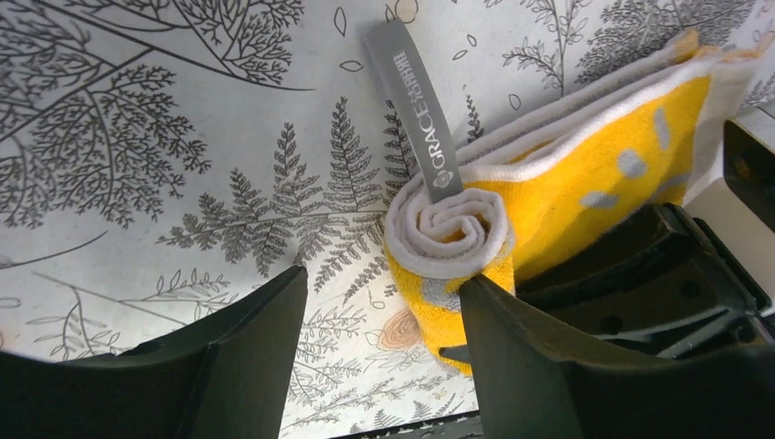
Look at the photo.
1. Is the robot's tool lined up with the grey tag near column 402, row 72, allowing 40 mm of error? Return a boolean.
false
2. What about the yellow towel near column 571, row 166, within 51 mm of the jaw tips? Return a boolean.
false
3. How far away from the viewer does the grey tag sit? I need it in mm. Digits only.
110
